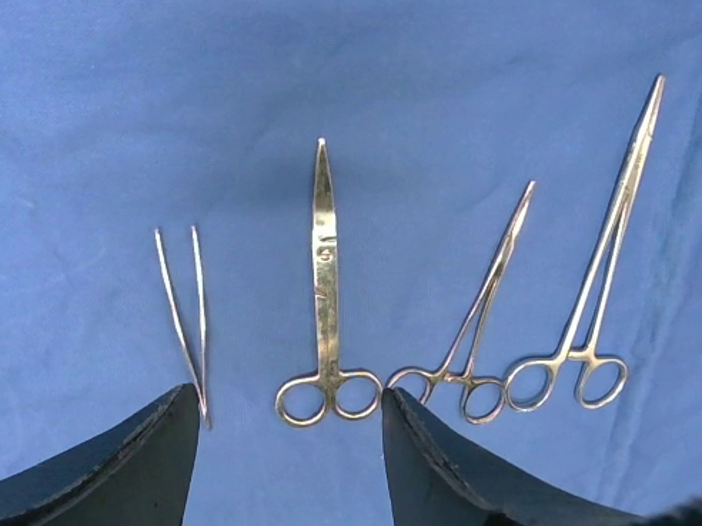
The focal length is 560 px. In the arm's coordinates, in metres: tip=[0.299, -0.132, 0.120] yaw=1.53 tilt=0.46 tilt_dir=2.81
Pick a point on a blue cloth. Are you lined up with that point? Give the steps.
Blue cloth: pixel (43, 123)
Spot straight below the gripper: (269, 269)
Gap right in the image ≈ -0.082 m
Gap up in the image ≈ 0.062 m
Image right, in the arm's axes = (cos(yaw), sin(yaw)) = (cos(1.53), sin(1.53)) = (0.041, 0.999)
Image up, in the arm's axes = (-sin(yaw), cos(yaw)) = (-0.999, 0.041)
Move = gap right × image right + gap up × image up = -0.082 × (0.041, 0.999) + 0.062 × (-0.999, 0.041) = (-0.065, -0.079) m
Target = tip + move = (0.299, -0.132) + (-0.065, -0.079) = (0.234, -0.211) m
Distance to move = √((-0.065)² + (-0.079)²) = 0.102 m
Lined up (within 0.02 m)? 0.102 ≥ 0.02, so no
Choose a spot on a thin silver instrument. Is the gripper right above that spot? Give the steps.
Thin silver instrument: pixel (160, 247)
Spot straight below the gripper: (269, 269)
Gap right in the image ≈ -0.045 m
Gap up in the image ≈ 0.012 m
Image right, in the arm's axes = (cos(yaw), sin(yaw)) = (cos(1.53), sin(1.53)) = (0.041, 0.999)
Image up, in the arm's axes = (-sin(yaw), cos(yaw)) = (-0.999, 0.041)
Move = gap right × image right + gap up × image up = -0.045 × (0.041, 0.999) + 0.012 × (-0.999, 0.041) = (-0.014, -0.044) m
Target = tip + move = (0.299, -0.132) + (-0.014, -0.044) = (0.285, -0.176) m
Distance to move = √((-0.014)² + (-0.044)²) = 0.046 m
Lined up (within 0.02 m)? 0.046 ≥ 0.02, so no
